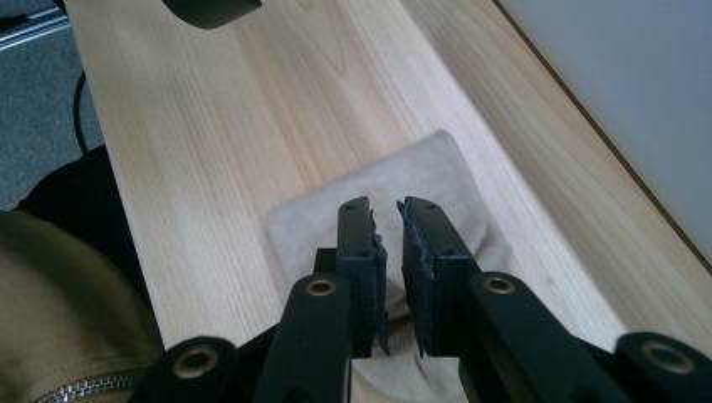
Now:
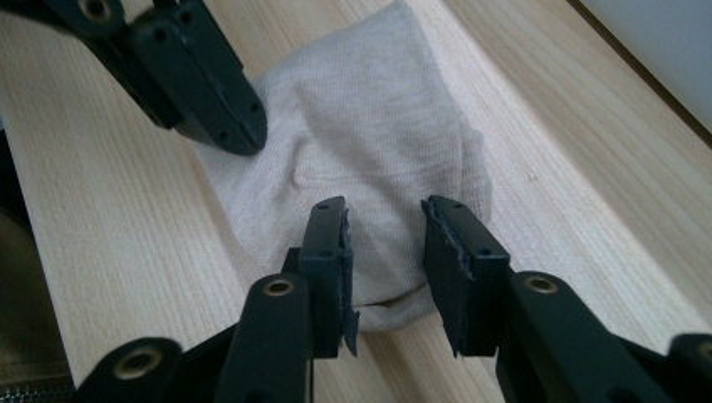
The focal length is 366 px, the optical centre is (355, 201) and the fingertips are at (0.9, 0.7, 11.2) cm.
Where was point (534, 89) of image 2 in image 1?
[555, 201]
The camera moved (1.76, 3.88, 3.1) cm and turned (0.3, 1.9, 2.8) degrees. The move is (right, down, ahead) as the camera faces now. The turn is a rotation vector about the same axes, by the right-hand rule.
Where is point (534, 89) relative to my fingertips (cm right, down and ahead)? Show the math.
Same point in image 1: (555, 201)
Lens distortion: small
Corrected for the turn = (555, 201) rotated by (-0.3, -1.9, -2.8) degrees = (539, 194)
Parallax in y = 194 − 89 = 105 px
Pixels from centre = 194 − 201 = -7 px
Depth = (focal length × move down − pixels from centre × move ahead) ÷ parallax = (366 × 3.88 − (-7) × 3.1) ÷ 105 = (1420.08 − (-21.7)) ÷ 105 = 1441.78 ÷ 105 = 13.7 cm
Right of the camera = (x − centre x) × depth ÷ focal length = (534 − 355) × 13.7 ÷ 366 = 6.7 cm
Down from the camera = (y − centre y) × depth ÷ focal length = (89 − 201) × 13.7 ÷ 366 = -4.2 cm
From the fingertips = (right, down, depth) − fingertips = (6.7, -4.2, 13.7) − (0.9, 0.7, 11.2) = (5.8, -4.9, 2.5) cm
Would the fingertips close on that exact spot? no
